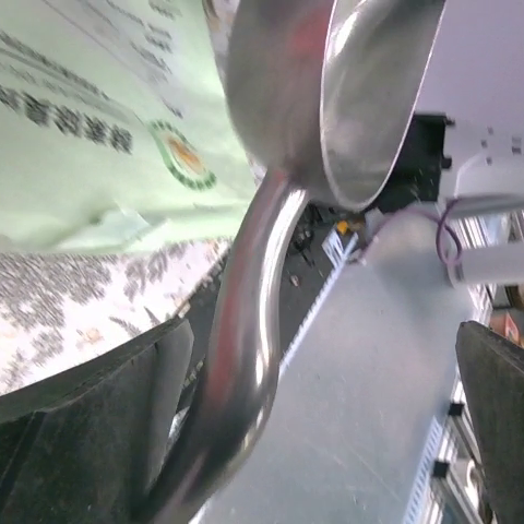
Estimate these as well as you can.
Question: Where should a highlight box go to cover the bag at x=47, y=117, left or right?
Answer: left

Question: After the wrist spins the camera 360 degrees about its viewing axis, where does the bag at x=47, y=117 appear, left or right?
Answer: left

